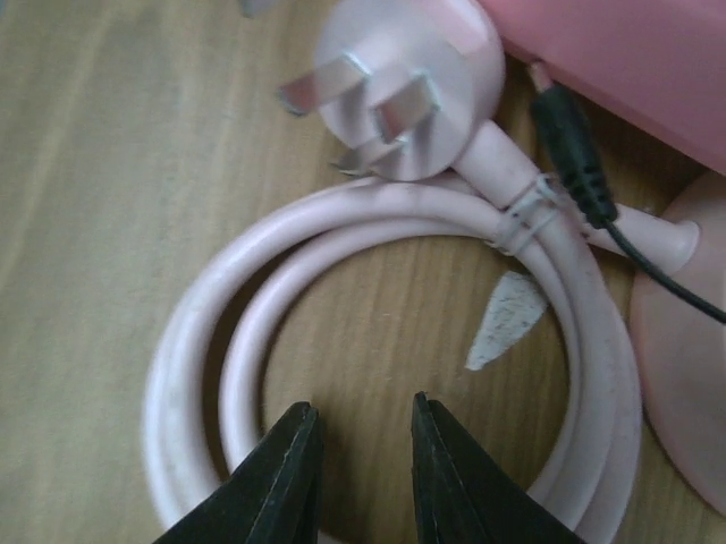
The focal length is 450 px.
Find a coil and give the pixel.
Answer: (376, 215)
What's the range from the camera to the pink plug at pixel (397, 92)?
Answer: 74 millimetres
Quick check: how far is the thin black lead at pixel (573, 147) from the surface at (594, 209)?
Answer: 11 millimetres
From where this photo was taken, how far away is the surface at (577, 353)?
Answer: 97 millimetres
